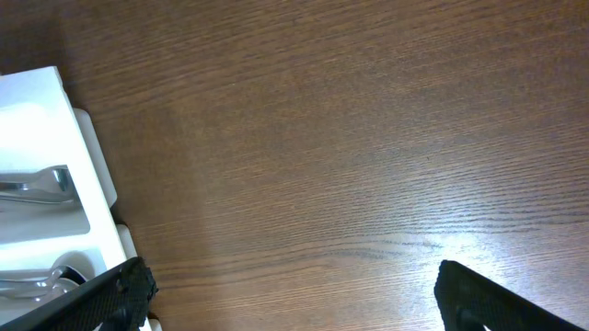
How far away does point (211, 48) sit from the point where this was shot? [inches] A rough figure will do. 9
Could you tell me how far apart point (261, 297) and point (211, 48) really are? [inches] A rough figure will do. 9
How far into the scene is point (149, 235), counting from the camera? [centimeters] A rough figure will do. 27
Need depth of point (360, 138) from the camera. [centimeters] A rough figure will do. 23
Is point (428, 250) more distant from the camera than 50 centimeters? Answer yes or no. no
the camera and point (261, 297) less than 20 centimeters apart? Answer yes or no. no
